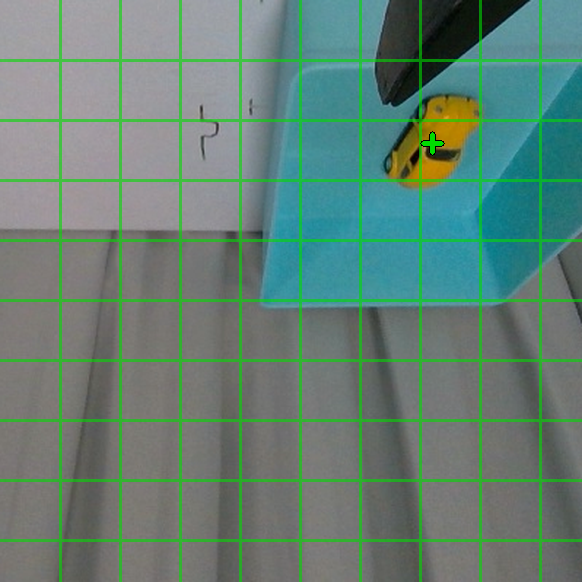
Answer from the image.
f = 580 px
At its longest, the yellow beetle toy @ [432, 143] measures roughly 82 millimetres.
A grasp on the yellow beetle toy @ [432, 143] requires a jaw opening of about 45 millimetres.
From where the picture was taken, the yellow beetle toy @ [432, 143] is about 446 millimetres away.
